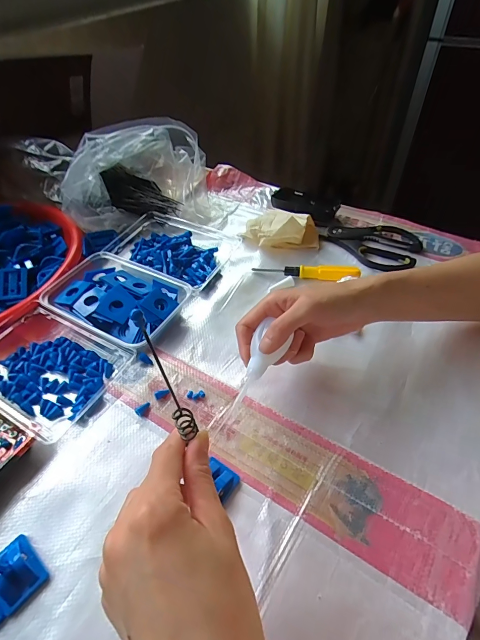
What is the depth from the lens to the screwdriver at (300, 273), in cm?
48.4
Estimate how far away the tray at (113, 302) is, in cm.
44.6
